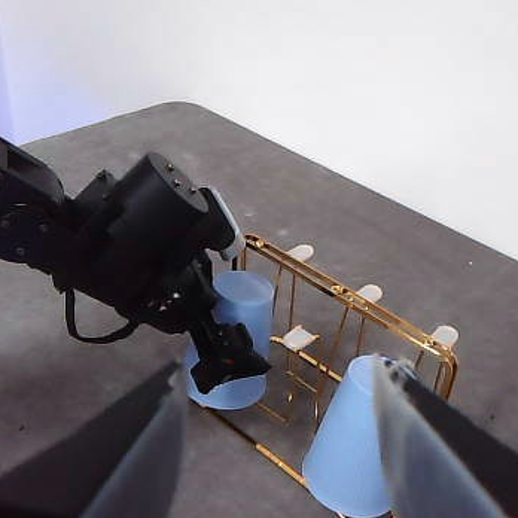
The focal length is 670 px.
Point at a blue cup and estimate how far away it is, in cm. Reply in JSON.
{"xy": [343, 469], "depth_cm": 50.8}
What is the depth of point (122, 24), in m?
1.22
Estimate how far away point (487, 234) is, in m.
0.93
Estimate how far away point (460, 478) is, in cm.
9.1
